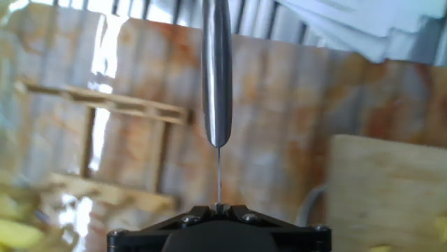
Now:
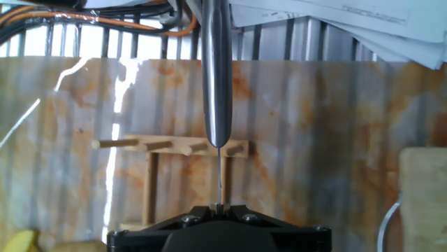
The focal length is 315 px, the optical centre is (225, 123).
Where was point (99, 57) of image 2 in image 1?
[50, 3]
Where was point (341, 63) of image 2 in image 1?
[287, 44]
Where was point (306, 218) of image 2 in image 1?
[236, 189]
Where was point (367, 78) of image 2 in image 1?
[310, 63]
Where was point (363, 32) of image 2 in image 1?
[313, 17]
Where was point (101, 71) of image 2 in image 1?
[50, 19]
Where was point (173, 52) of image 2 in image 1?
[125, 8]
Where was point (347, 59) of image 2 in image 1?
[294, 41]
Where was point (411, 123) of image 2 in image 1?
[345, 112]
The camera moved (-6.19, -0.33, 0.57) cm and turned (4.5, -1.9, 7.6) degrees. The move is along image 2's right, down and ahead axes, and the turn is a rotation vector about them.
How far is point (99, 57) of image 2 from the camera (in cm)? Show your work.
Match in image 1: (50, 3)
Lens distortion: small
With the camera's turn undone = (50, 3) rotated by (-4.5, 1.9, -7.6) degrees = (55, 55)
Shift in x = 55 - 99 = -44 px
Pixels from centre = 55 - 225 = -170 px
Depth = (focal length * move right - pixels from centre * move ahead) / shift = (315 * (-6.19) - (-170) * 0.57) / (-44) = (-1949.85 - (-96.9)) / (-44) = -1852.95 / (-44) = 42.1 cm
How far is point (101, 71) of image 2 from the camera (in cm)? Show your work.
Match in image 1: (50, 19)
Lens distortion: small
With the camera's turn undone = (50, 19) rotated by (-4.5, 1.9, -7.6) degrees = (57, 70)
Shift in x = 57 - 101 = -44 px
Pixels from centre = 57 - 225 = -168 px
Depth = (focal length * move right - pixels from centre * move ahead) / shift = (315 * (-6.19) - (-168) * 0.57) / (-44) = (-1949.85 - (-95.76)) / (-44) = -1854.09 / (-44) = 42.1 cm
